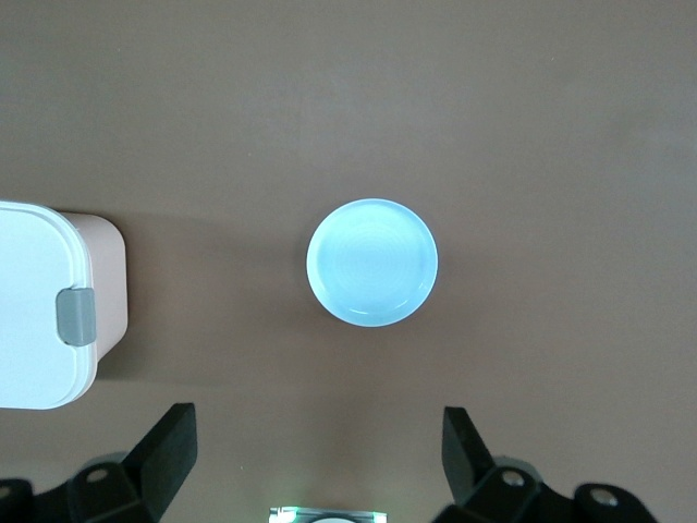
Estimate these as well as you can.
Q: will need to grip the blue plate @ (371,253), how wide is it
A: 0.181 m
